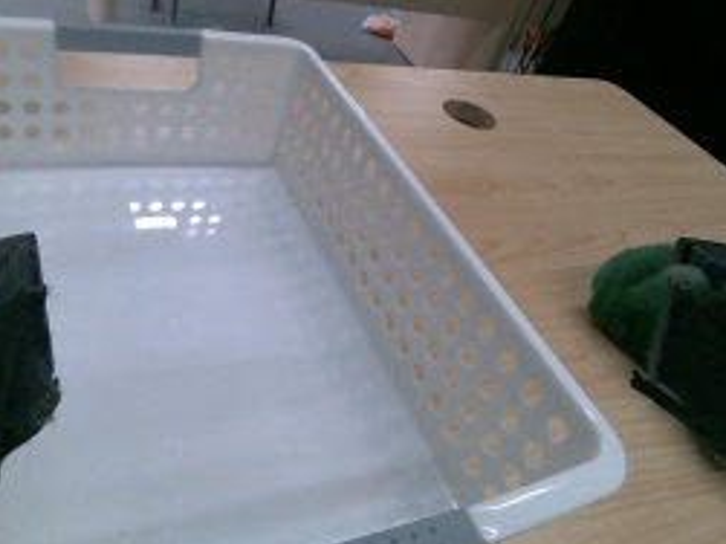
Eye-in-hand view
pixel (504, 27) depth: 75.7in
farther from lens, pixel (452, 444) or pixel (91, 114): pixel (91, 114)
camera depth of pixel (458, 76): 24.6in
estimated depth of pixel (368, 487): 10.4in
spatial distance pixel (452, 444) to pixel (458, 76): 17.4in
